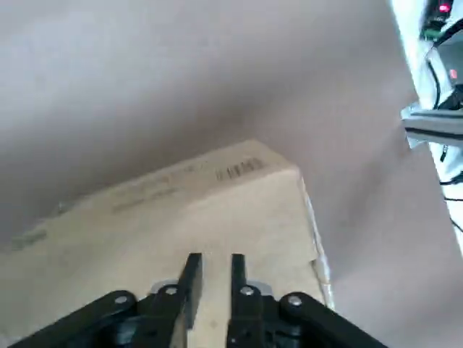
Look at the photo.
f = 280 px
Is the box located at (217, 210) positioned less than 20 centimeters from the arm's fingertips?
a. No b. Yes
b
